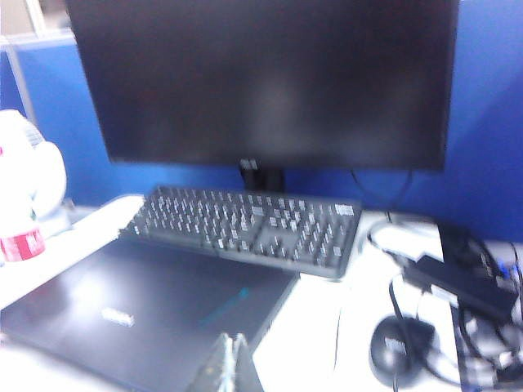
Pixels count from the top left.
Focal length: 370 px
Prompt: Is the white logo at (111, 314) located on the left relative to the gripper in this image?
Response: Yes.

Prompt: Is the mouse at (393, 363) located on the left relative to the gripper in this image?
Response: No.

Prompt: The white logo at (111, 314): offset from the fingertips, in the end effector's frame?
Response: Left 19.3 centimetres / down 29.7 centimetres / forward 25.9 centimetres.

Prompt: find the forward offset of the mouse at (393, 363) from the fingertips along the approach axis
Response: 16.8 centimetres.

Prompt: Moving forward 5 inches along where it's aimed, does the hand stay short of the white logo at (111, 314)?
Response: Yes.

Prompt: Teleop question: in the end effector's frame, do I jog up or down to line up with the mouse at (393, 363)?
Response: Down.

